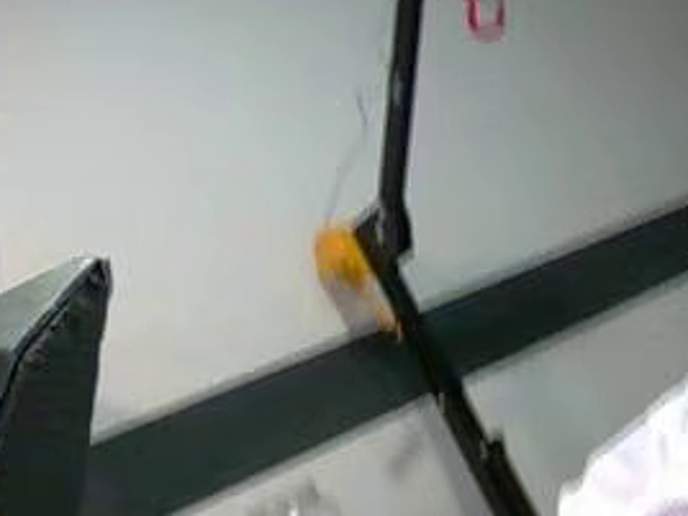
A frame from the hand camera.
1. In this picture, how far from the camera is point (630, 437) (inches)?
It's 31.5 in away.
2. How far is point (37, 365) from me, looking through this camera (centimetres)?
It's about 8.7 cm away.
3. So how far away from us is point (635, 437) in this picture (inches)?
The camera is 31.0 in from point (635, 437).
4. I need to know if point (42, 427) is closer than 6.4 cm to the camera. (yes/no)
No.
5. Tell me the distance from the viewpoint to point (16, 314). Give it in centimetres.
I'd estimate 9.7 cm.
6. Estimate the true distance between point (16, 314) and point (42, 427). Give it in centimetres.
roughly 1.3 cm
